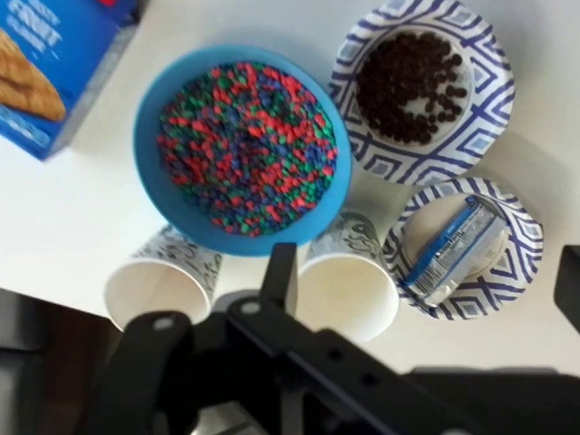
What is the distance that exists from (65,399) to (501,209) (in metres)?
1.399

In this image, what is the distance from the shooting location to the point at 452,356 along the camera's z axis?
0.535 m

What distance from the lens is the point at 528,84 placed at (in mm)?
398

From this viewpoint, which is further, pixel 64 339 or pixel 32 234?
pixel 64 339

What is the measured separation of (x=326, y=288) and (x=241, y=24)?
275 millimetres

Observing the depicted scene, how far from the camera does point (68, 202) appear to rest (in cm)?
50.9

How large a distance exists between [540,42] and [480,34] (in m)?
0.067

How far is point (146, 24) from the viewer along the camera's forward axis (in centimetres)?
42.1

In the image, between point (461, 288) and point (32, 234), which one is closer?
point (461, 288)

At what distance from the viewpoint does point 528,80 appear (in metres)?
0.397

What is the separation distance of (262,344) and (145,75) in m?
0.391

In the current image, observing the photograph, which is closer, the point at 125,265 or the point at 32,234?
the point at 125,265

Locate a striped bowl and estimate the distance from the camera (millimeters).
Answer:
(521, 235), 437 millimeters

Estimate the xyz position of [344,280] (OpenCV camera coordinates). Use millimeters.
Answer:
(58, 67, 512)

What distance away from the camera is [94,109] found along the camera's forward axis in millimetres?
461

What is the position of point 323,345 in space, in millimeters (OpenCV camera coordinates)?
(7, 25, 94)

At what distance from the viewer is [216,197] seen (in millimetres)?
448

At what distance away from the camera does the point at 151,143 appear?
1.347 ft
